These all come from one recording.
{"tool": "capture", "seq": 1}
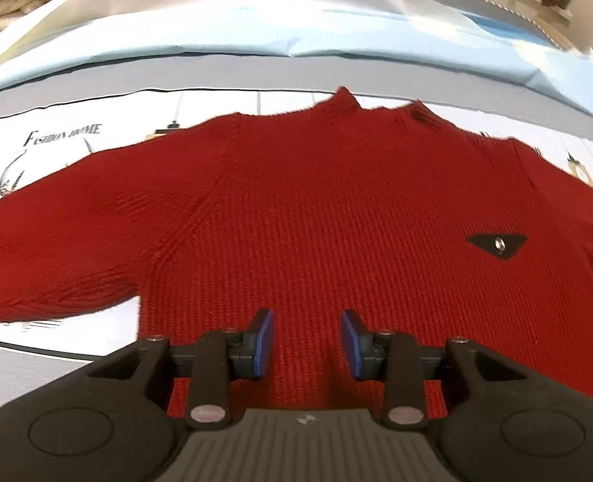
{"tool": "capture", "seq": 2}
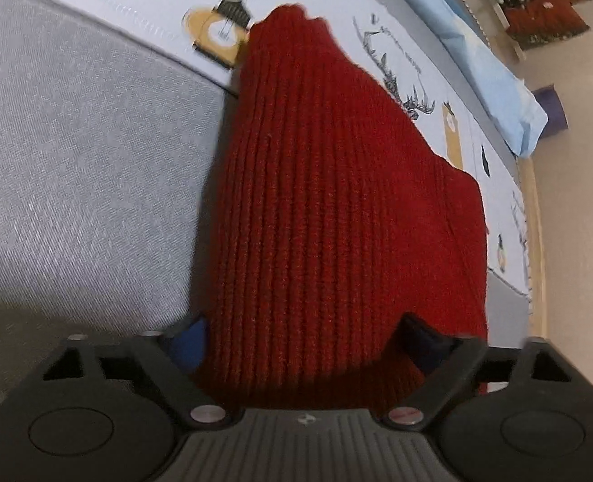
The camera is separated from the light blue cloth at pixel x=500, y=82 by 72.4 cm.
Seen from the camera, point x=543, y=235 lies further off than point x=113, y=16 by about 94.9 cm.
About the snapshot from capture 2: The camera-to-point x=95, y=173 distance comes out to 15.0 cm.
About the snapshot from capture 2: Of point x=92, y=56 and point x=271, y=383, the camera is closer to point x=271, y=383.
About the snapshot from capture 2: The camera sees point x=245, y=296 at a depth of 13.7 cm.
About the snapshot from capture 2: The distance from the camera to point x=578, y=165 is 102.6 cm.
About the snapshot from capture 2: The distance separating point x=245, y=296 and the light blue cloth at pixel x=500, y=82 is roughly 94.0 cm.
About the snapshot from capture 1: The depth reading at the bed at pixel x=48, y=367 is 20.4 cm.
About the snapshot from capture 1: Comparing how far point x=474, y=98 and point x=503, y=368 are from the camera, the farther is point x=474, y=98.
